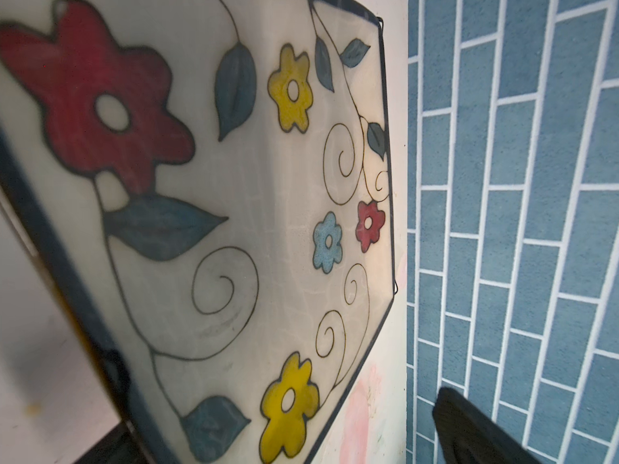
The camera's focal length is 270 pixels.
**Question:** How far left/right must the TCP travel to sit in line with the flowered plate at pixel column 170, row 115? I need it in inches. Round it. Answer in JSON. Use signs: + is left.
**Answer:** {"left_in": 2}

**Question:** If the end effector travels 4 inches straight along where it's pointed, does it stop short of the flowered plate? Answer in JSON.
**Answer:** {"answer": false}

